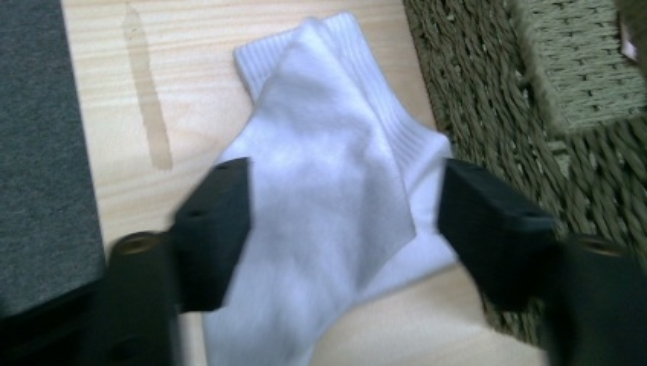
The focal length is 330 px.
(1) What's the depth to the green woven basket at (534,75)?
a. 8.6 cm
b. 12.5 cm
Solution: b
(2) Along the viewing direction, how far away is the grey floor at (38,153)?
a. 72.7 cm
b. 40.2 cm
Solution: a
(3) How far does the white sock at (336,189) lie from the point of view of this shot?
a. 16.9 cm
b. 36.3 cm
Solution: a
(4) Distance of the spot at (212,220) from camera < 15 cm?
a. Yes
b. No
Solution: a
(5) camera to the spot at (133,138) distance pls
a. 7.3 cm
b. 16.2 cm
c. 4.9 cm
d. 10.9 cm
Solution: b
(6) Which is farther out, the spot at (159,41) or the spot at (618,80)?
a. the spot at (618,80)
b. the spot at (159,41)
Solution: a
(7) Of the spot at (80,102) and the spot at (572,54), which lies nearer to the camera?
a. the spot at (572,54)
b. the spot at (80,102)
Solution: b
